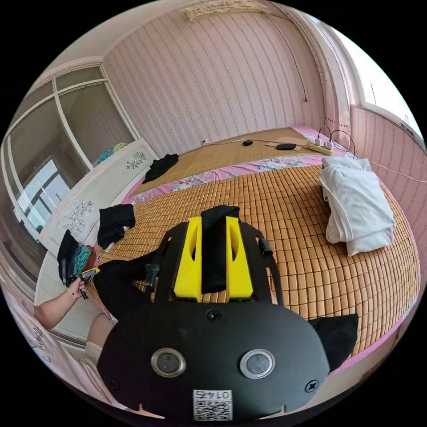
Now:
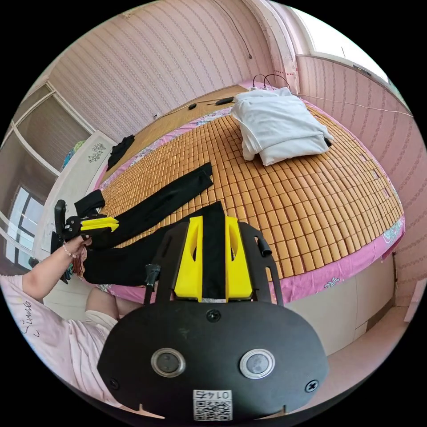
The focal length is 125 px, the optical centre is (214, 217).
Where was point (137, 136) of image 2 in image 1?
[181, 157]
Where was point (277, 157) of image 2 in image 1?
[361, 250]
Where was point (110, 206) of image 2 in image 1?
[142, 232]
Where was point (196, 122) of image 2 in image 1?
[258, 165]
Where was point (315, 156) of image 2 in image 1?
[382, 248]
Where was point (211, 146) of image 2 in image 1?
[285, 207]
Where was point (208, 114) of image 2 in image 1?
[270, 159]
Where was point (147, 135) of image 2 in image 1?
[193, 160]
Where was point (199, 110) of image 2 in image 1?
[258, 150]
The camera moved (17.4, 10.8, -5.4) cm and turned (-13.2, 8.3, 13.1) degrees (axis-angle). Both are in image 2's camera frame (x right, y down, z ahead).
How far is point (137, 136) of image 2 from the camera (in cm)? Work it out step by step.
In image 1: (181, 157)
Lens distortion: too large to triangulate
Depth by eye ≈ 112.2 cm
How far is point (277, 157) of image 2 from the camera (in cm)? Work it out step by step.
In image 1: (361, 250)
Lens distortion: too large to triangulate
Depth by eye ≈ 27.2 cm
